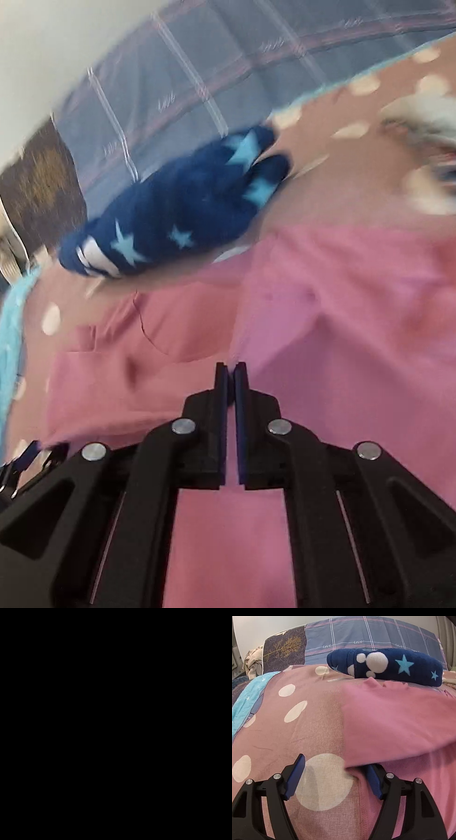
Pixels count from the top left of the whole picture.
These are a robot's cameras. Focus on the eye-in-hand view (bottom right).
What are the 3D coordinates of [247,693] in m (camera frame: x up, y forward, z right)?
(0.157, 0.304, -0.420)

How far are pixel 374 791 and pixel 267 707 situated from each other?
0.362m

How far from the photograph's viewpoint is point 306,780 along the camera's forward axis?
10.5 centimetres

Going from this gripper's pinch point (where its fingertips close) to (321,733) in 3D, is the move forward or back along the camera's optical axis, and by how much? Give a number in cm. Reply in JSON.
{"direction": "forward", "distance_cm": 2.2}

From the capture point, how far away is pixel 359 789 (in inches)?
3.49

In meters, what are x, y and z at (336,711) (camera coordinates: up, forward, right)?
(0.028, 0.182, -0.012)

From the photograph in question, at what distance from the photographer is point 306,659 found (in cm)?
67.0

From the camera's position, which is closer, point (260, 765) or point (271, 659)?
point (260, 765)

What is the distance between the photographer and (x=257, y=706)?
0.282 metres

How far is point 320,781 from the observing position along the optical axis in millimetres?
102

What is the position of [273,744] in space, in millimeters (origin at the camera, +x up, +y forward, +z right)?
(-29, 160, -126)

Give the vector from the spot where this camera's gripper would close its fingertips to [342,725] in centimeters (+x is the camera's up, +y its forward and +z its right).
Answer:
(3.8, 2.6, 1.0)

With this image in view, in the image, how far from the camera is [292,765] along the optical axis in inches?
3.37

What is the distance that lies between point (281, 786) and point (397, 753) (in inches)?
4.20

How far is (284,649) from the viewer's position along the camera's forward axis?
639mm

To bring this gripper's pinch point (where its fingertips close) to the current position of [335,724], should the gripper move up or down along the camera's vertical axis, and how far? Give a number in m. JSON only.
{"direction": "up", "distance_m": 0.041}

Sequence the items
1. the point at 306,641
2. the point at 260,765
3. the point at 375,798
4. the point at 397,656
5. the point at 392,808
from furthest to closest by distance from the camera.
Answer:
1. the point at 306,641
2. the point at 397,656
3. the point at 260,765
4. the point at 375,798
5. the point at 392,808

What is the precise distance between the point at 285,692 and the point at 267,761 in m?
0.290

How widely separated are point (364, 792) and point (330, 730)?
0.319 ft

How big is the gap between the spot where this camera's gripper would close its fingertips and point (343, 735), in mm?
30

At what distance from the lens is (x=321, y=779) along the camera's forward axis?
0.104m

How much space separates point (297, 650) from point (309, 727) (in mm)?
875

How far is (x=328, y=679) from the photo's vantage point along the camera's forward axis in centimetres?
36.5

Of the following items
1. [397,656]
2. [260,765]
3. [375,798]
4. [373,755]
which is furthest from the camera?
[397,656]

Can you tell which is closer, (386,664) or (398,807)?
(398,807)

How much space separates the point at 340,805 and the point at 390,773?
0.056m

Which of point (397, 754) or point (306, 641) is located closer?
point (397, 754)
